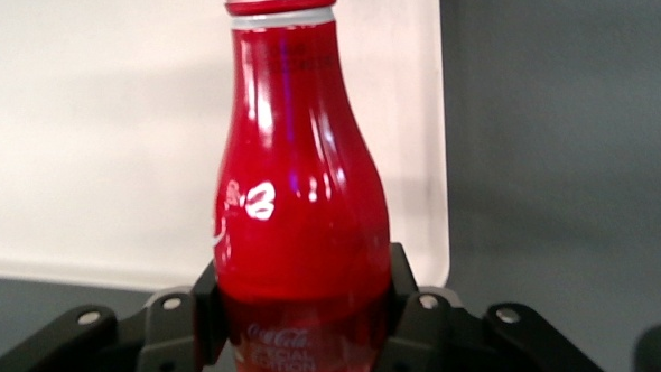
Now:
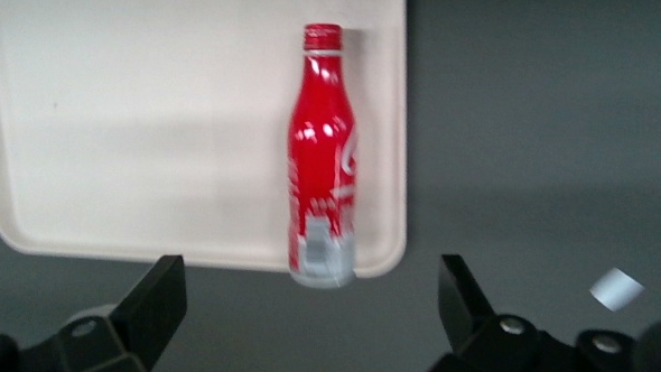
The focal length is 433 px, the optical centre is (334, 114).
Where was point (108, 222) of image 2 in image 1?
[70, 242]
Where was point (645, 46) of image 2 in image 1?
out of view
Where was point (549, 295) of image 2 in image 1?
out of view
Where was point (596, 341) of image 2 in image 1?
on the gripper
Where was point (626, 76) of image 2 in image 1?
out of view
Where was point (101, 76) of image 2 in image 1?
[28, 52]
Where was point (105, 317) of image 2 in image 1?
on the gripper
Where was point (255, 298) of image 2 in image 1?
hidden
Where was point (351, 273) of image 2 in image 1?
hidden
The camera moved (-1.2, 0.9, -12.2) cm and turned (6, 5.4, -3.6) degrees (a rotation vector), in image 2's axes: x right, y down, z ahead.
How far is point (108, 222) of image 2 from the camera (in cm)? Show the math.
Same point in image 1: (70, 242)
Lens distortion: small
With the camera's turn undone = (70, 242) rotated by (-6, -5.4, 3.6) degrees = (-11, 284)
Shift in x = -11 - 108 = -119 px
Pixels from centre = -11 - 334 = -345 px
Depth = (focal length * move right - pixels from centre * move ahead) / shift = (433 * (-1.2) - (-345) * (-12.2)) / (-119) = (-519.6 - 4209) / (-119) = -4728.6 / (-119) = 39.7 cm
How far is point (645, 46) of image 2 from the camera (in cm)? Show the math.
Same point in image 1: out of view, so can't triangulate
Depth ≈ 31.0 cm
